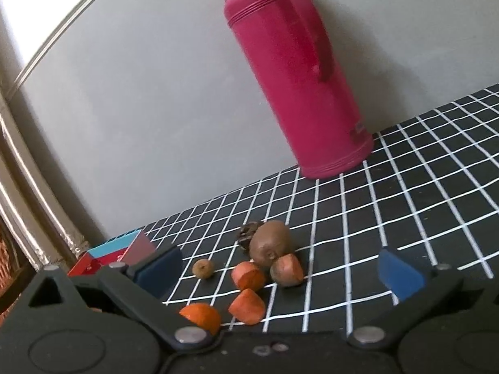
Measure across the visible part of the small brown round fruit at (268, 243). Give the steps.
Real span ≈ 4.9 cm
Edges: (250, 256), (289, 230)
Span in the image = √((289 − 250)² + (256 − 230)²) = 47 px
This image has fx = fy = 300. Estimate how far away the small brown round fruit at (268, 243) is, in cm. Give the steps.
Depth = focal length × real span ÷ span in the image = 300 × 4.9 ÷ 47 = 31.3 cm
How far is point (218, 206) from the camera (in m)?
0.568
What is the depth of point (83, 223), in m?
0.766
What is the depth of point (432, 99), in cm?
50.0
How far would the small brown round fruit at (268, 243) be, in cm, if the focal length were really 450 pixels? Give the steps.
Depth = focal length × real span ÷ span in the image = 450 × 4.9 ÷ 47 = 46.9 cm
